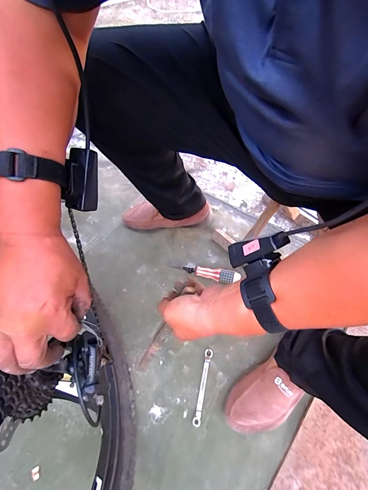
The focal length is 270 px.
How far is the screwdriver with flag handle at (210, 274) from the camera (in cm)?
66.2
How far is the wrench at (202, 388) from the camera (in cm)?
54.7
